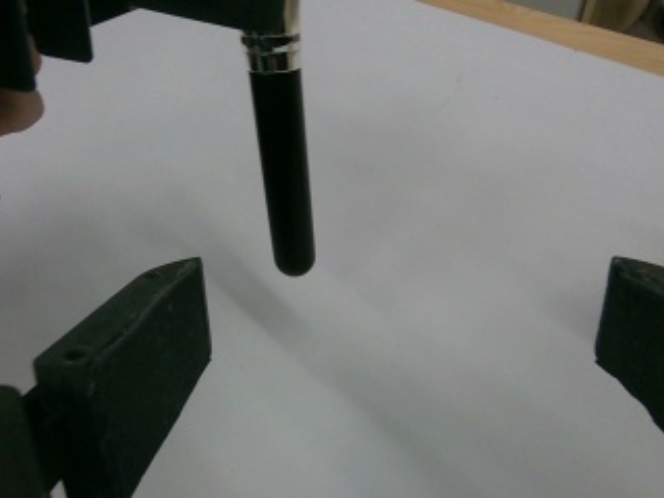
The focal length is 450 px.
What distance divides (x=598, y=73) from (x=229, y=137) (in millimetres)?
282

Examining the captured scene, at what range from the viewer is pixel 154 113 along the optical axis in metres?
0.357

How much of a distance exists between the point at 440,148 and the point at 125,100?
0.842 feet

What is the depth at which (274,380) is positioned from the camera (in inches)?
7.91

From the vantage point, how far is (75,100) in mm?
382

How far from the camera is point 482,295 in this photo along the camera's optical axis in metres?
0.216

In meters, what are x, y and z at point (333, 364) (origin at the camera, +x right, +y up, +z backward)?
(0.001, -0.051, -0.202)

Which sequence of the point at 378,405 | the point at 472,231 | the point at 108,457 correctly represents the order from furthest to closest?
the point at 472,231 → the point at 378,405 → the point at 108,457

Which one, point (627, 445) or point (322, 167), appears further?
point (322, 167)

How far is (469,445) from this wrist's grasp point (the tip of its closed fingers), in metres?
0.101

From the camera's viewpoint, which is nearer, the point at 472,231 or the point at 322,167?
the point at 472,231

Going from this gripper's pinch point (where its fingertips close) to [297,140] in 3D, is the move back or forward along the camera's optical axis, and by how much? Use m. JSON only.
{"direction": "forward", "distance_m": 0.033}

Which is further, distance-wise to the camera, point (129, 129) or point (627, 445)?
point (129, 129)

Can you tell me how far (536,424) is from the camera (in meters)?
0.174

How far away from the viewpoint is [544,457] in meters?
0.166

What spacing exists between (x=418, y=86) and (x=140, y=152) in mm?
210

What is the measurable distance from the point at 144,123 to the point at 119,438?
0.327 metres

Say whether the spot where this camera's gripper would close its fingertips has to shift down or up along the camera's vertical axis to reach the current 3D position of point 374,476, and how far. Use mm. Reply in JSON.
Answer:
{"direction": "down", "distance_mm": 80}

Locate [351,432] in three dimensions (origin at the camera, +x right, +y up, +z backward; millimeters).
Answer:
(8, -74, -182)

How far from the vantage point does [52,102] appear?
38.4 centimetres

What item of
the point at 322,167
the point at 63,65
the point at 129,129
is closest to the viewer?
the point at 322,167

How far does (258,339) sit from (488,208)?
0.145 metres

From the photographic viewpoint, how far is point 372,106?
33.1 centimetres

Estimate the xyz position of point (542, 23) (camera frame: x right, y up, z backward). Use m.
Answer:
(0.208, 0.222, -0.428)

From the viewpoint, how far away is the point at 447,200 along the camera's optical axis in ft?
0.855

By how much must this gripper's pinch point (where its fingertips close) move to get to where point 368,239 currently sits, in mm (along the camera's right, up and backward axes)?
(3, 12, -136)

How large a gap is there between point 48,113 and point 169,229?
0.191 meters
